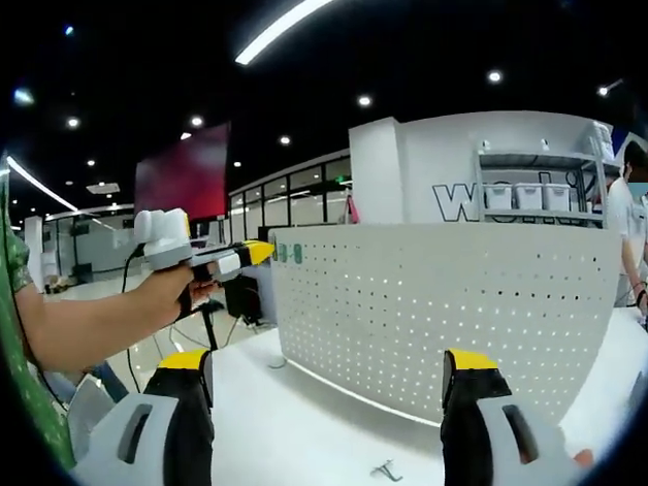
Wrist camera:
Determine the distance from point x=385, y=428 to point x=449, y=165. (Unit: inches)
108.7 inches
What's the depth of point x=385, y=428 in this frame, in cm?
28.4 centimetres
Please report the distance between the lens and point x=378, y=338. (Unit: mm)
346 millimetres
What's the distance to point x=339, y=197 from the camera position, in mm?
3975 millimetres
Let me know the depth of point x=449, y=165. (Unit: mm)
2248 millimetres
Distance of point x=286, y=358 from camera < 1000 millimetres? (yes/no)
Yes
